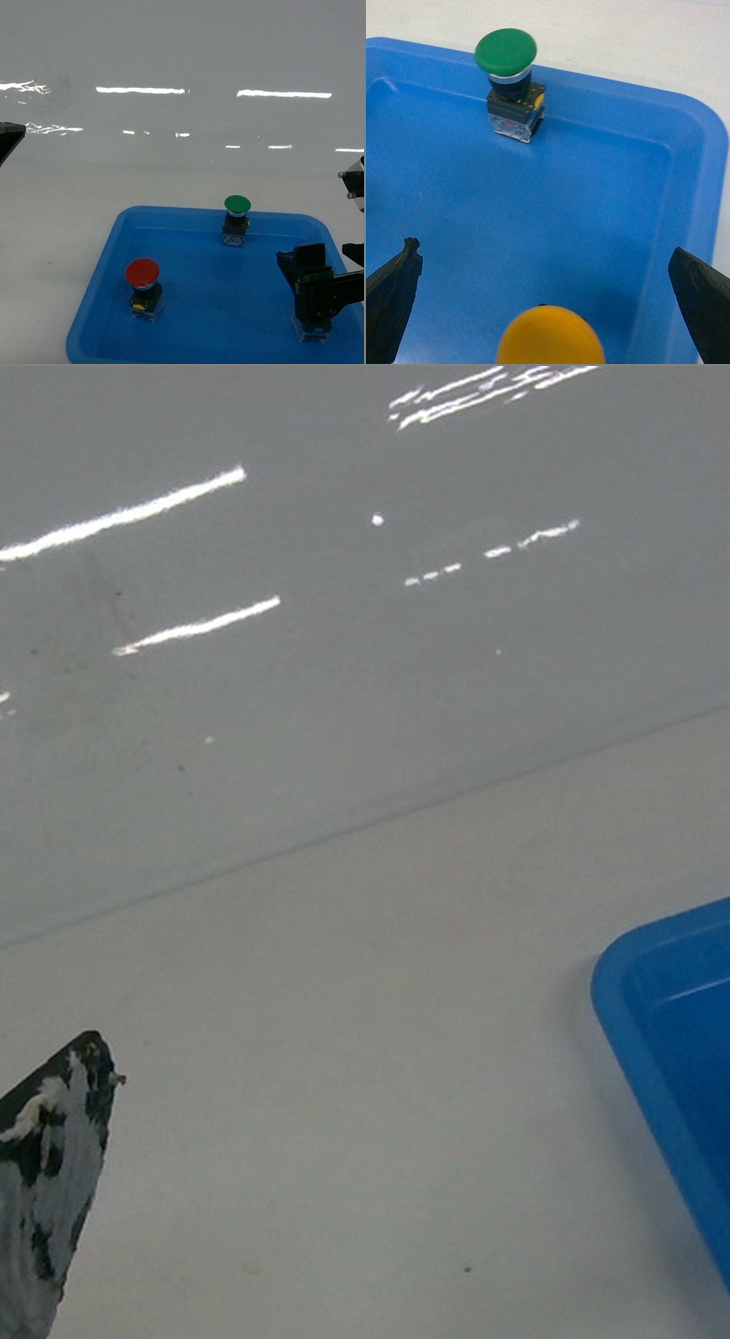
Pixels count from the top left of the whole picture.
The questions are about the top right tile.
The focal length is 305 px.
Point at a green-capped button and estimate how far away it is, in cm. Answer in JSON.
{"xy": [505, 51], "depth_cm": 18.1}
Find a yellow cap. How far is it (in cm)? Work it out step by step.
Pixel: (551, 335)
Endpoints: (503, 334), (596, 334)
Size in the image = 596 - 503 = 93 px
Actual size ~ 3.3 cm
Depth = focal length * actual size / size in the image = 305 * 3.3 / 93 = 10.8 cm
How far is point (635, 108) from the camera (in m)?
0.21
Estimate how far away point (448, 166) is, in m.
0.24
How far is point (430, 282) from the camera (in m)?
0.20
